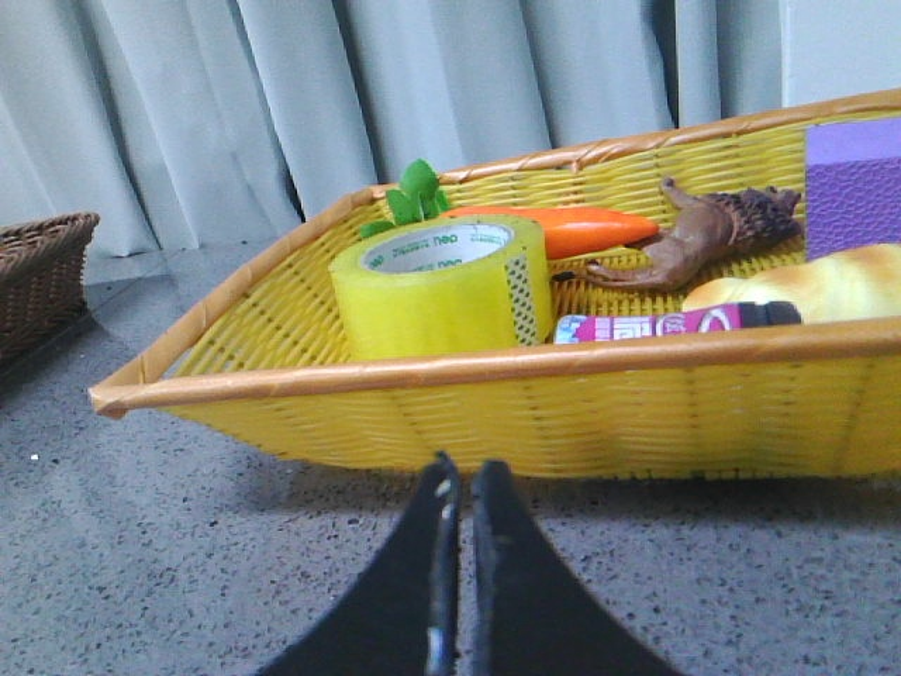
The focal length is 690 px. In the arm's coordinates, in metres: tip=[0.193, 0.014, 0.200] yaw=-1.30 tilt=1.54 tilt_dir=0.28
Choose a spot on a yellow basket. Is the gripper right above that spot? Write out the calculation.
Yellow basket: at (465, 424)
Where the gripper would land: below the image
Offset right in the image ≈ -0.006 m
Offset up in the image ≈ 0.098 m
Image right, in the arm's axes = (cos(yaw), sin(yaw)) = (cos(-1.30), sin(-1.30)) = (0.267, -0.964)
Image up, in the arm's axes = (-sin(yaw), cos(yaw)) = (0.964, 0.267)
Move = offset right × image right + offset up × image up = -0.006 × (0.267, -0.964) + 0.098 × (0.964, 0.267) = (0.093, 0.032) m
New position = tip + move = (0.193, 0.014) + (0.093, 0.032) = (0.286, 0.046) m
Length of the move = √(0.093² + 0.032²) = 0.098 m
Lined up (within 0.02 m)? 0.098 ≥ 0.02, so no
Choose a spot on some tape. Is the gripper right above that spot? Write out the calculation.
Tape: at (439, 286)
Where the gripper would land: below the image
Offset right in the image ≈ -0.011 m
Offset up in the image ≈ 0.196 m
Image right, in the arm's axes = (cos(yaw), sin(yaw)) = (cos(-1.30), sin(-1.30)) = (0.267, -0.964)
Image up, in the arm's axes = (-sin(yaw), cos(yaw)) = (0.964, 0.267)
Move = offset right × image right + offset up × image up = -0.011 × (0.267, -0.964) + 0.196 × (0.964, 0.267) = (0.186, 0.063) m
New position = tip + move = (0.193, 0.014) + (0.186, 0.063) = (0.379, 0.077) m
Length of the move = √(0.186² + 0.063²) = 0.196 m
Lined up (within 0.02 m)? 0.196 ≥ 0.02, so no
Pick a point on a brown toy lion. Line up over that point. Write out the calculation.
Brown toy lion: at (711, 237)
Where the gripper would land: below the image
Offset right in the image ≈ 0.130 m
Offset up in the image ≈ 0.261 m
Image right, in the arm's axes = (cos(yaw), sin(yaw)) = (cos(-1.30), sin(-1.30)) = (0.267, -0.964)
Image up, in the arm's axes = (-sin(yaw), cos(yaw)) = (0.964, 0.267)
Move = offset right × image right + offset up × image up = 0.130 × (0.267, -0.964) + 0.261 × (0.964, 0.267) = (0.286, -0.056) m
New position = tip + move = (0.193, 0.014) + (0.286, -0.056) = (0.479, -0.042) m
Length of the move = √(0.286² + (-0.056)²) = 0.291 m
Lined up before the move (within 0.02 m)? 0.291 ≥ 0.02, so no
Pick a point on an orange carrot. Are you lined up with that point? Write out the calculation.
Orange carrot: at (556, 227)
Where the gripper would land: below the image
Offset right in the image ≈ 0.052 m
Offset up in the image ≈ 0.275 m
Image right, in the arm's axes = (cos(yaw), sin(yaw)) = (cos(-1.30), sin(-1.30)) = (0.267, -0.964)
Image up, in the arm's axes = (-sin(yaw), cos(yaw)) = (0.964, 0.267)
Move = offset right × image right + offset up × image up = 0.052 × (0.267, -0.964) + 0.275 × (0.964, 0.267) = (0.279, 0.023) m
New position = tip + move = (0.193, 0.014) + (0.279, 0.023) = (0.472, 0.037) m
Length of the move = √(0.279² + 0.023²) = 0.280 m
Lined up (within 0.02 m)? 0.280 ≥ 0.02, so no
